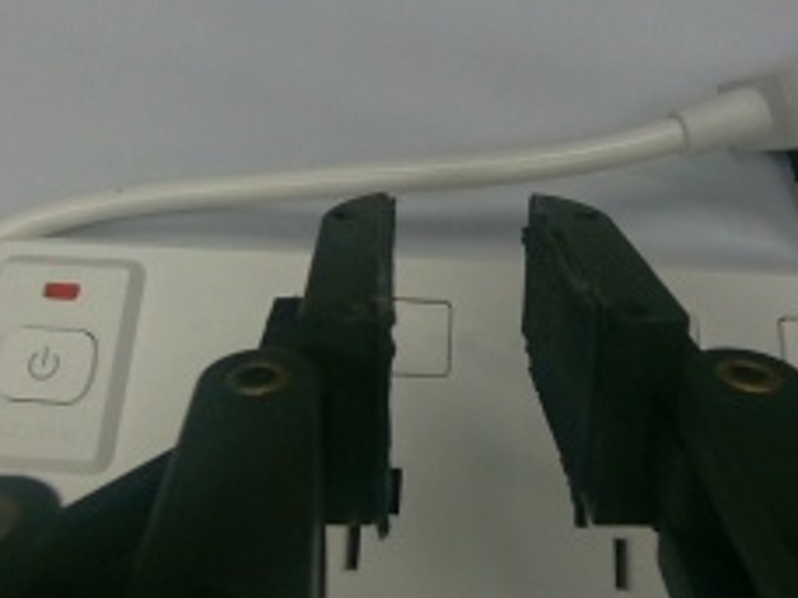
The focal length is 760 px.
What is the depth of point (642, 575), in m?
0.122
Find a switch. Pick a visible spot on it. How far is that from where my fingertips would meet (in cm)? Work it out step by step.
Where the fingertips would meet: pixel (454, 256), depth ≈ 11.2 cm
Switch: pixel (47, 358), depth ≈ 13.9 cm
Ahead = object depth − fingertip depth = 13.9 − 11.2 = 2.7 cm
Right of the fingertips ≈ -7.2 cm
Down from the fingertips ≈ 2.0 cm
Total distance = √(ahead² + right² + down²) = √(2.7² + (-7.2)² + 2.0²) = 7.9 cm
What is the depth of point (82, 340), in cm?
13.9
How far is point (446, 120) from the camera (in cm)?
18.2
